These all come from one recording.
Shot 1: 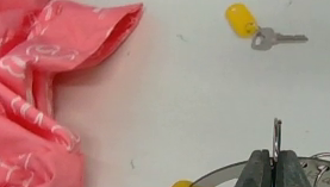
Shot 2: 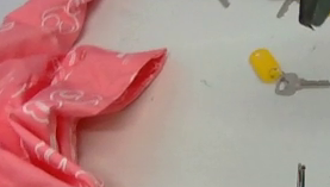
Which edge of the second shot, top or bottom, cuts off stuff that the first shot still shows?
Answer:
bottom
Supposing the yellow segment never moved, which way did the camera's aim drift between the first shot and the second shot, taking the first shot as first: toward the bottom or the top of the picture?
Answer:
the top
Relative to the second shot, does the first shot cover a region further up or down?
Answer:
down
